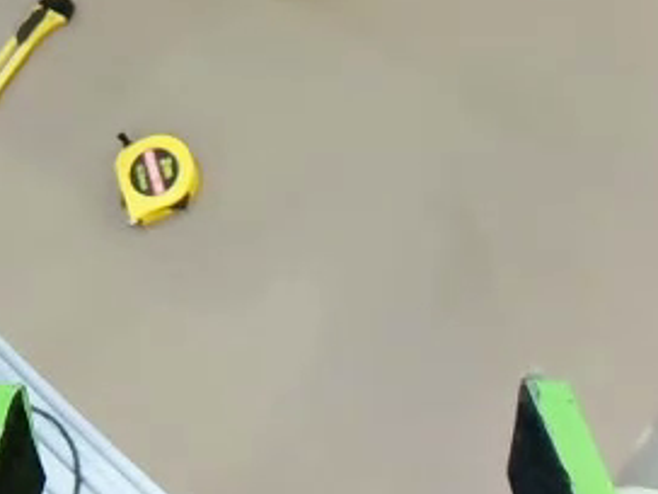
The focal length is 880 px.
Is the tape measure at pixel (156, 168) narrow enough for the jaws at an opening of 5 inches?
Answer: yes
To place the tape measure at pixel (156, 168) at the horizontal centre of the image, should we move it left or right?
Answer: right
